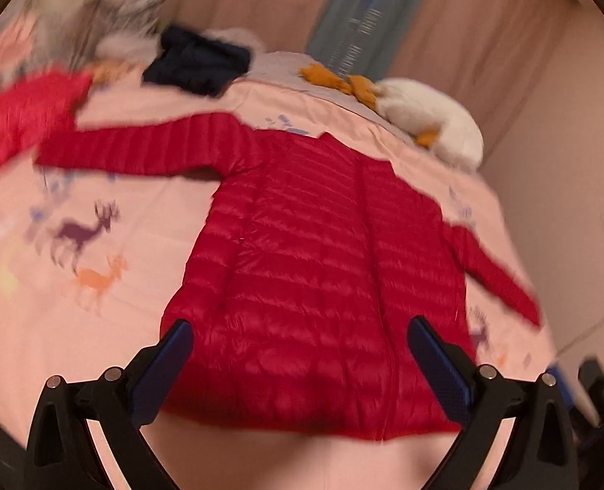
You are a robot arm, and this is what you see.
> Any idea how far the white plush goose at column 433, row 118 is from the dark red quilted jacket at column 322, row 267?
32.7 inches
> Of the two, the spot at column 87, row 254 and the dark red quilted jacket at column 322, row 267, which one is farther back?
the dark red quilted jacket at column 322, row 267
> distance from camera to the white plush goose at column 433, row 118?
30.5 inches
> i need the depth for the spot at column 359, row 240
14.3 inches
